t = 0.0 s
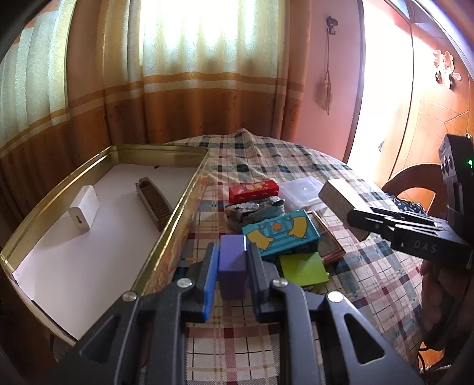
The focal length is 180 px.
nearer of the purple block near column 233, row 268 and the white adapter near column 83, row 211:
The purple block
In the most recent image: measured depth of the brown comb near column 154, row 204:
19.5 cm
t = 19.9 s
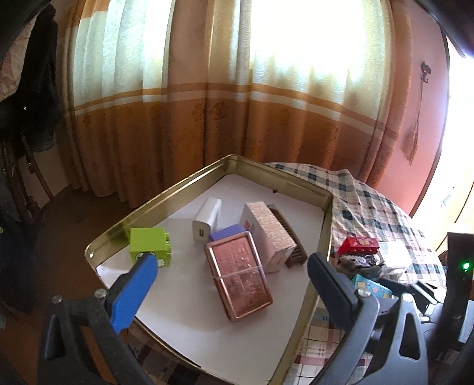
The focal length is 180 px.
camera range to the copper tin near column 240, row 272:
14.4 cm
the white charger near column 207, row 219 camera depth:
19.3 cm
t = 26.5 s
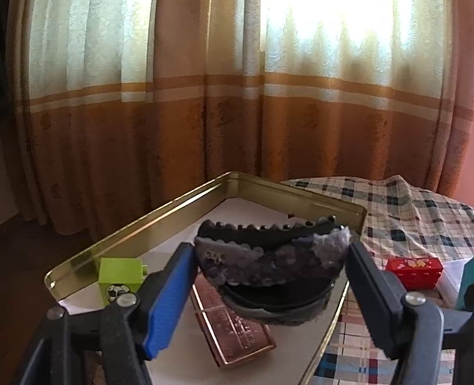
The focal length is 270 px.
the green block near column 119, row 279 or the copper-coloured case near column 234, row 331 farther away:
The green block
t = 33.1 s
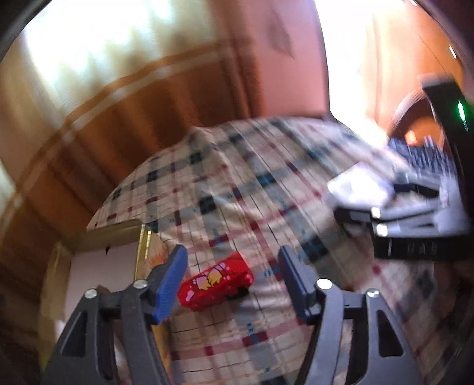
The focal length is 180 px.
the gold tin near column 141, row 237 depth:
14.8 cm
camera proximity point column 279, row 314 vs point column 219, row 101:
Point column 279, row 314
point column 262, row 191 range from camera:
21.3 cm
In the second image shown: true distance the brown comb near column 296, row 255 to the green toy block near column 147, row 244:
16.0 cm
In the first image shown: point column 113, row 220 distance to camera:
18.6 cm
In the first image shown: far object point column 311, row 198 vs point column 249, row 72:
Point column 249, row 72
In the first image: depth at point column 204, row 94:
58.0 cm
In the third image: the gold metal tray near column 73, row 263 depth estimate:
18.9 cm
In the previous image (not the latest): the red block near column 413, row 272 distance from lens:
21.1 cm
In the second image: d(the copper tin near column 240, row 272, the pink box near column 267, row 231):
5.5 cm
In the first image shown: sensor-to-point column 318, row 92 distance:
70.9 cm
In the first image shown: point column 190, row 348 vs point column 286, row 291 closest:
Point column 286, row 291
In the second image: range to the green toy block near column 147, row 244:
15.9 cm
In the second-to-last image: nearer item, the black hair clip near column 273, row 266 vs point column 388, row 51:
The black hair clip near column 273, row 266
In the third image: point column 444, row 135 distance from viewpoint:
53.6 cm
